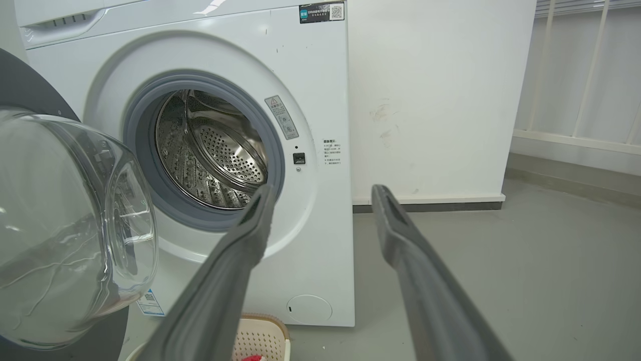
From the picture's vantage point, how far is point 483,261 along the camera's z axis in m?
0.83

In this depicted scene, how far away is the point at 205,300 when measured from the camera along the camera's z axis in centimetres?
6.2

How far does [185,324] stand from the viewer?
5.6 cm

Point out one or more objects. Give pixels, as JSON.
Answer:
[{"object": "door", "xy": [64, 225]}]

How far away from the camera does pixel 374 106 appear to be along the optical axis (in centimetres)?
97.1

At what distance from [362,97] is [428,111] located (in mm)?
263

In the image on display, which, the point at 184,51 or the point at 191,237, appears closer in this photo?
the point at 184,51

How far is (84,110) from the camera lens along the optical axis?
0.47 metres

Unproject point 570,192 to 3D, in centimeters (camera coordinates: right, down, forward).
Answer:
(130.3, 6.7, 121.8)

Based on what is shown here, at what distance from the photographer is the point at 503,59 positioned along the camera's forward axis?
0.87m

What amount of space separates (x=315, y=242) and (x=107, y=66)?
1.687 feet

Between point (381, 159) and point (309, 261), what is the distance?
0.64m

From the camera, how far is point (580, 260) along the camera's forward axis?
31.13 inches

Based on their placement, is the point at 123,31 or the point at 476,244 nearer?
the point at 123,31

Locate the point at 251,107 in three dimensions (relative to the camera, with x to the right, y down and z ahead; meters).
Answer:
(-0.118, -0.129, 0.444)

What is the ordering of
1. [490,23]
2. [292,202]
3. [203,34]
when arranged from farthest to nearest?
1. [490,23]
2. [292,202]
3. [203,34]

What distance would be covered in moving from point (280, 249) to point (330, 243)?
0.370ft

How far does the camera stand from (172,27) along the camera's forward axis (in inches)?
15.55
